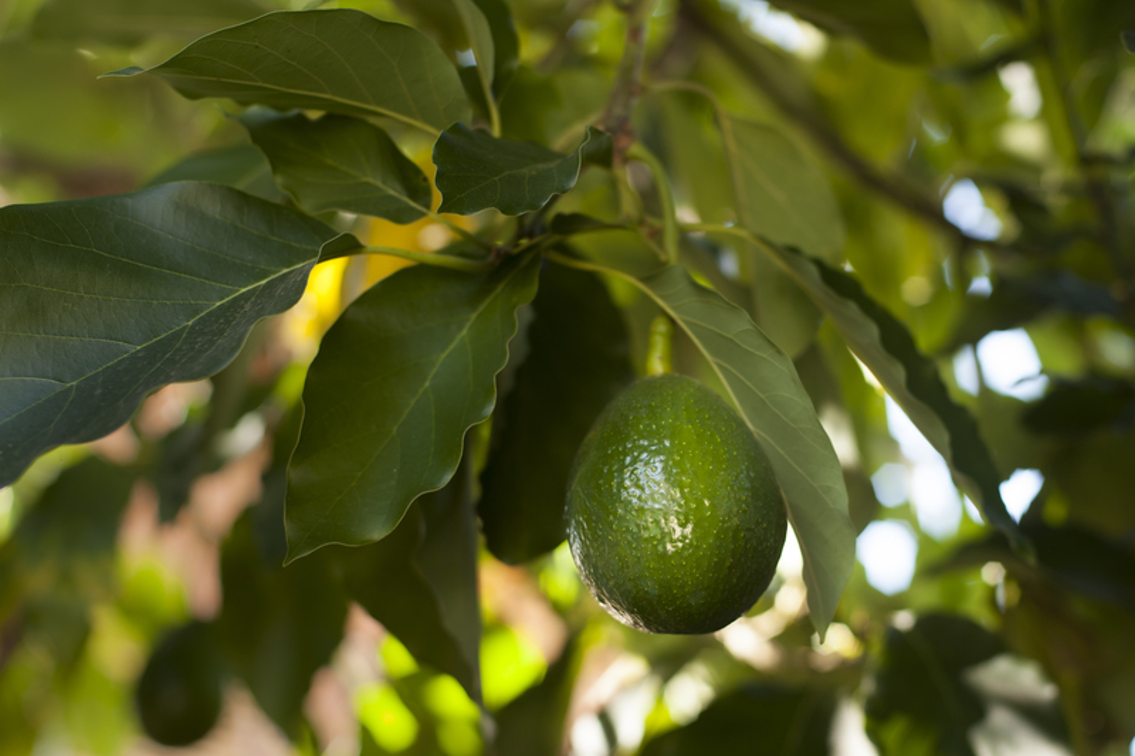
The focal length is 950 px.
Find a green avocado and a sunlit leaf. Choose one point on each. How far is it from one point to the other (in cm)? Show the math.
Green avocado: pixel (674, 508), depth ≈ 33.1 cm
Sunlit leaf: pixel (321, 67), depth ≈ 36.2 cm
Difference in the image plane ≈ 21.0 cm
Depth difference = 36.2 - 33.1 = 3.1 cm
Total distance = √(difference in the image plane² + depth difference²) = √(21.0² + 3.1²) = 21.2 cm
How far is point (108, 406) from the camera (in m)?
0.310
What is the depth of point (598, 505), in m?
0.340
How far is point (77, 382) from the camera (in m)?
0.316
